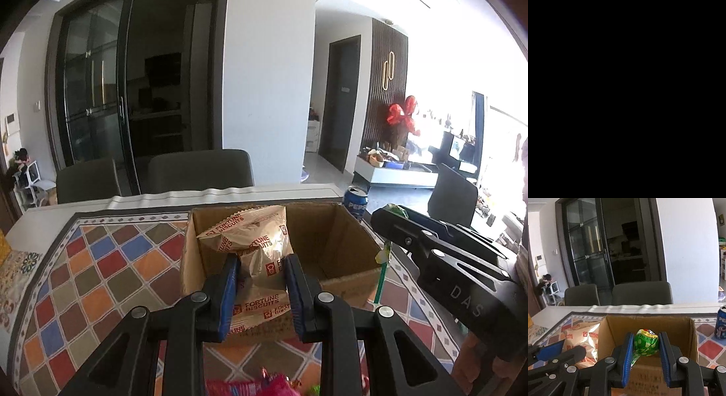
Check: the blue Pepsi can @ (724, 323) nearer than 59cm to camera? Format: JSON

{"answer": true}

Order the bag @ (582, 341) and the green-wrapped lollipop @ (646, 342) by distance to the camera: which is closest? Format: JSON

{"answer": "green-wrapped lollipop"}

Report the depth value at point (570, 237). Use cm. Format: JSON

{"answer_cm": 173.1}

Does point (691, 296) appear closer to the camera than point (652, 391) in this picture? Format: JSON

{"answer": false}

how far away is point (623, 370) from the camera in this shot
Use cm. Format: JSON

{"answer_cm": 6.9}

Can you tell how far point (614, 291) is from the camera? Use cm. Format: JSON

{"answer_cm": 80.3}

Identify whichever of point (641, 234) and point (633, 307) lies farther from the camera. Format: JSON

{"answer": "point (641, 234)"}

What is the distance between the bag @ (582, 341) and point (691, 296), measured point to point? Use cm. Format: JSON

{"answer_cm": 139.5}

